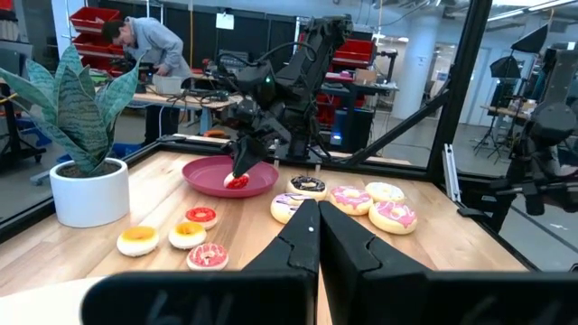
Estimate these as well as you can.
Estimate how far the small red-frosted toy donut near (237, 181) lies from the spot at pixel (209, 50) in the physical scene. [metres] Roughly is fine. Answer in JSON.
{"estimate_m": 3.8}

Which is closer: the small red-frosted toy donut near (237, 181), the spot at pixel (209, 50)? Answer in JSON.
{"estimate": "small red-frosted toy donut near (237, 181)"}

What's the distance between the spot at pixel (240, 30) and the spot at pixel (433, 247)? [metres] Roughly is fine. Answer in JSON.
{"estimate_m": 4.0}

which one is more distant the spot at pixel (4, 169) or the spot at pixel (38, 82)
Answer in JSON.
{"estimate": "spot at pixel (4, 169)"}

